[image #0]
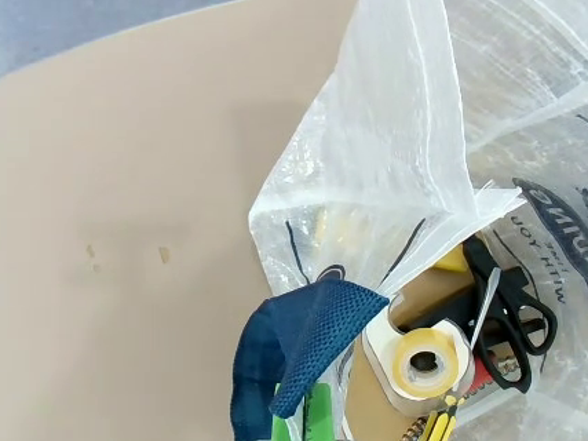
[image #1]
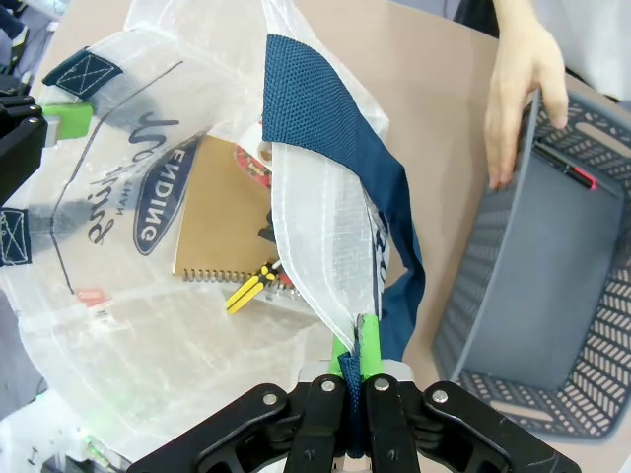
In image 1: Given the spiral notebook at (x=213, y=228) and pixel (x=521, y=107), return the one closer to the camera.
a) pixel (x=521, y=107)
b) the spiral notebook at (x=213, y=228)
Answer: a
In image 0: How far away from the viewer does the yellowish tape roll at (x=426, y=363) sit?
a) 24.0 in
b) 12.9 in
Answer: b
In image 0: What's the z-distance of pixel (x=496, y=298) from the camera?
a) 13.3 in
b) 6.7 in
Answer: a
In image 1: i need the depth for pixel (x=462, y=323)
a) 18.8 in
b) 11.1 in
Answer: b
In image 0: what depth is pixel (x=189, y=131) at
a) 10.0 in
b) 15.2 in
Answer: b
